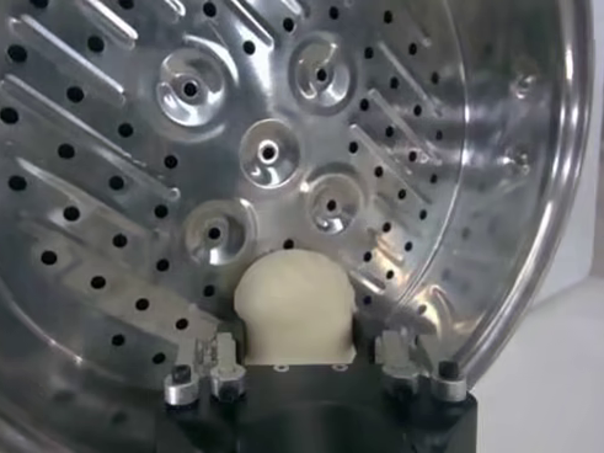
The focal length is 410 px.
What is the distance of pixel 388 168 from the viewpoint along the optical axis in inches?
10.20

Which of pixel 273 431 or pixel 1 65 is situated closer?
pixel 273 431

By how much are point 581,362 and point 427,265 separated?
1.206 ft

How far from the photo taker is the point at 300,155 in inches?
8.94

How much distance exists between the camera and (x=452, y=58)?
25.8cm

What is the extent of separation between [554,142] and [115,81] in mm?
224

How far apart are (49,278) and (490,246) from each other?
24.3 centimetres

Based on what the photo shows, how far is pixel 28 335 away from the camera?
17.5cm

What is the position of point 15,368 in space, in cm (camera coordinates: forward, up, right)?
(15.9, -5.9, -11.9)

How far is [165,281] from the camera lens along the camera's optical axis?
21.0cm

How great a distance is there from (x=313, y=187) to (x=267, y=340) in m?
0.089

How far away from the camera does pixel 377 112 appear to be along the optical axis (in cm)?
24.6

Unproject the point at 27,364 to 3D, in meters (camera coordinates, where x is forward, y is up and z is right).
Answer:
(0.166, -0.059, -0.118)

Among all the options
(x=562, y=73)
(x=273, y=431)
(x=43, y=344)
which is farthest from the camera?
(x=562, y=73)

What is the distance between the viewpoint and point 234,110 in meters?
0.205

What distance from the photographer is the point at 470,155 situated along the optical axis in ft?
0.899

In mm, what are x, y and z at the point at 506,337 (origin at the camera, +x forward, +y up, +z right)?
(231, -63, 114)

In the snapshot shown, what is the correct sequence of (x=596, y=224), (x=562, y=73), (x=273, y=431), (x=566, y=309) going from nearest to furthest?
(x=273, y=431) → (x=562, y=73) → (x=566, y=309) → (x=596, y=224)

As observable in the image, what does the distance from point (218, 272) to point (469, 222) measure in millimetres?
166

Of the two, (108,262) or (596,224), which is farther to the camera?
(596,224)

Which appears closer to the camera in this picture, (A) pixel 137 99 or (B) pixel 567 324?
(A) pixel 137 99

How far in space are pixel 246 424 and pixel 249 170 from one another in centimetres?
12.7

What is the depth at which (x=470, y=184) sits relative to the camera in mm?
276
